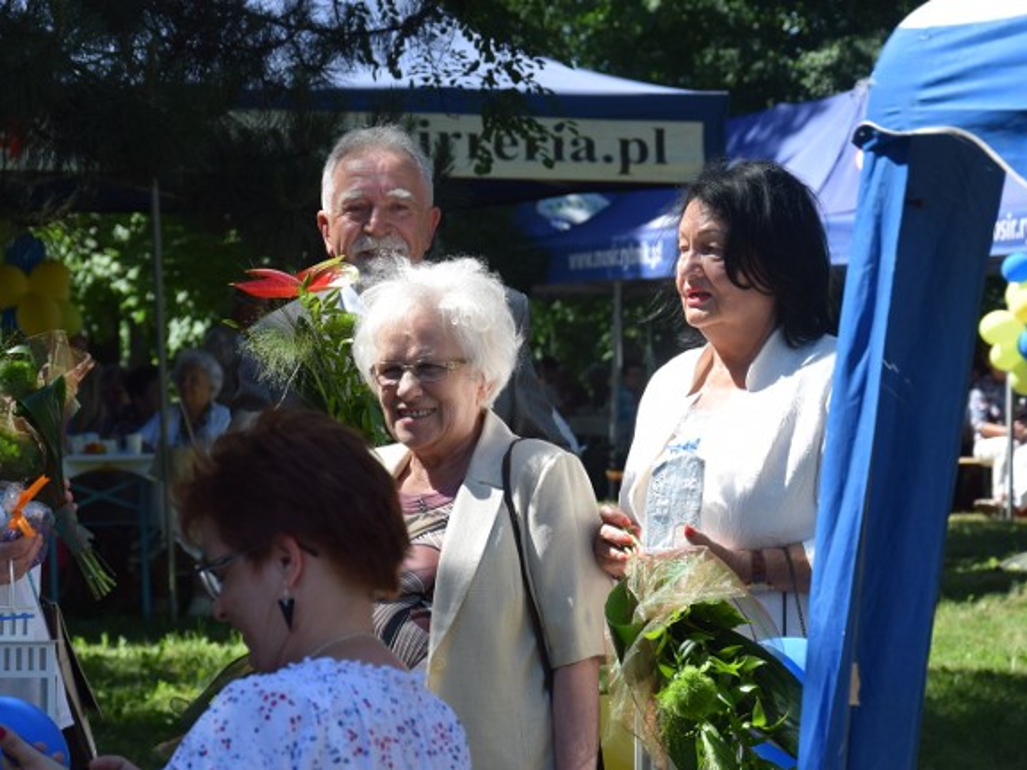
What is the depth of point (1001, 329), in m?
15.40
